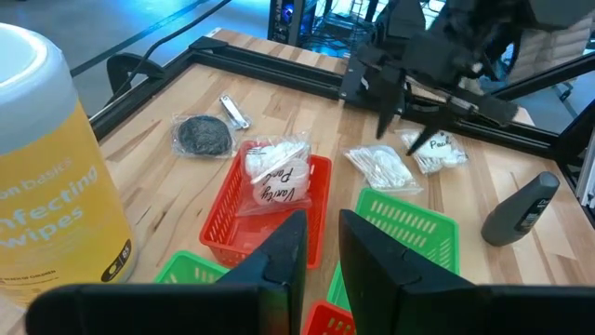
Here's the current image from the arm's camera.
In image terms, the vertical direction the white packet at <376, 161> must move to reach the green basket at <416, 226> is down.
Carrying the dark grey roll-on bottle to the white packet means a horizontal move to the left in the frame.
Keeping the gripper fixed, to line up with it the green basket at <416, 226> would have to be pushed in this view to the left.
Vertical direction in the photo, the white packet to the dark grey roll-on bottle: down.
